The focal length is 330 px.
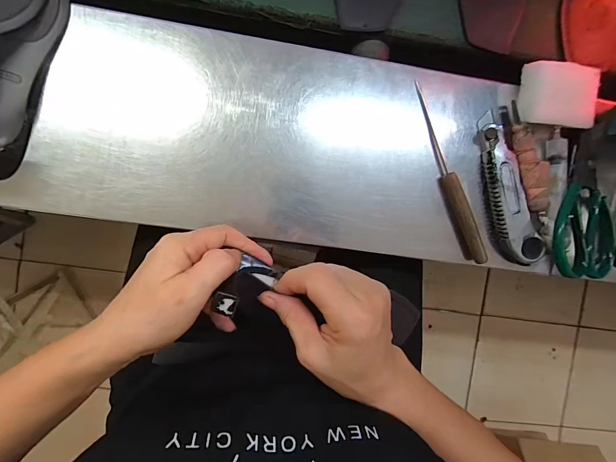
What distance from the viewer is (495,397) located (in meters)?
1.392

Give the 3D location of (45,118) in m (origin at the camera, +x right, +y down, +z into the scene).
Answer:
(-0.250, -0.107, 0.313)

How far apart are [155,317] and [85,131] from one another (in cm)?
21.5

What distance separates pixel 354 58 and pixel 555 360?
1.441 m

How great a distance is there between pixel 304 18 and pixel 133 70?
18.1cm

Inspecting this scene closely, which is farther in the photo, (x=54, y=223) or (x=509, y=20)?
(x=54, y=223)

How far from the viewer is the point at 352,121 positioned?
1.118 feet

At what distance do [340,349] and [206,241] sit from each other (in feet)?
0.408

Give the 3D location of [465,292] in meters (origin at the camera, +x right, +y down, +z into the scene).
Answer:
(0.579, 0.225, 1.210)

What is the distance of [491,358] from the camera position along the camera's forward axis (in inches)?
54.76

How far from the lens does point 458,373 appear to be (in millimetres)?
1213

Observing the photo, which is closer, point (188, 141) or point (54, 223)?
point (188, 141)

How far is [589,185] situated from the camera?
1.174ft

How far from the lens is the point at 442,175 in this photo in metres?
0.351

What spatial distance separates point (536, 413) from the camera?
128.9cm

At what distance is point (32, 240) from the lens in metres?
1.062

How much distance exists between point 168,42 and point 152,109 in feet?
0.221

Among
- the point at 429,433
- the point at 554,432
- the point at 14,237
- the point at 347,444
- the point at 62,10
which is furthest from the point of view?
the point at 554,432

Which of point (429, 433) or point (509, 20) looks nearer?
point (429, 433)

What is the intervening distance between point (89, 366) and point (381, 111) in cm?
32.9

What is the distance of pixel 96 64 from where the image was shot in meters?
0.312

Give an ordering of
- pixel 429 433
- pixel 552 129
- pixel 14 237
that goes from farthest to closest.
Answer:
pixel 14 237
pixel 552 129
pixel 429 433

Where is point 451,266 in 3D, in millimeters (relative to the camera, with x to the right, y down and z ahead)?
(526, 129, 1204)
